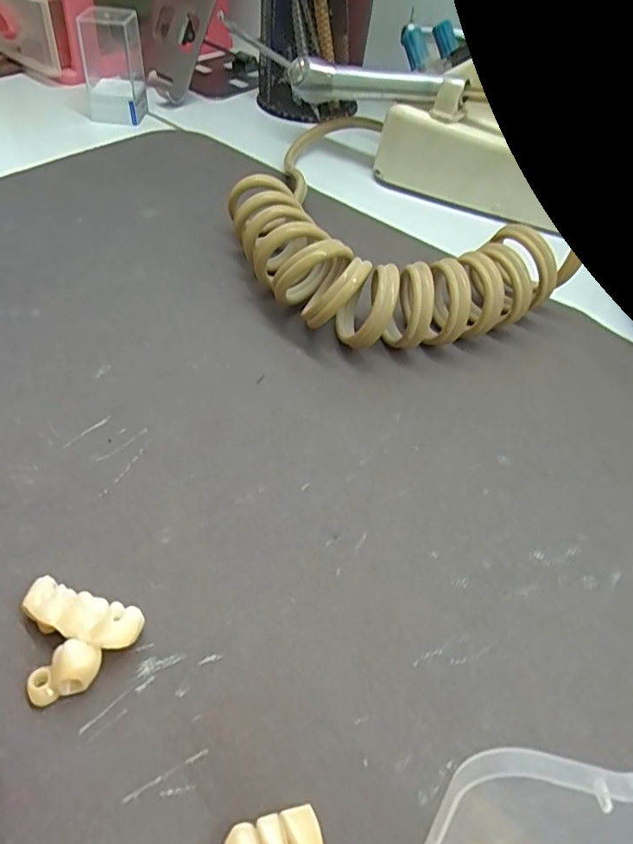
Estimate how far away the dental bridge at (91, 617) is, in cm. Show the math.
Edges: (24, 596), (139, 637)
Physical span ≈ 3.3 cm
Span in pixels = √((139 - 24)² + (637 - 596)²) = 122 px
Focal length ≈ 530 px
Distance from the camera = focal length × physical span / span in pixels = 530 × 3.3 / 122 = 14.3 cm
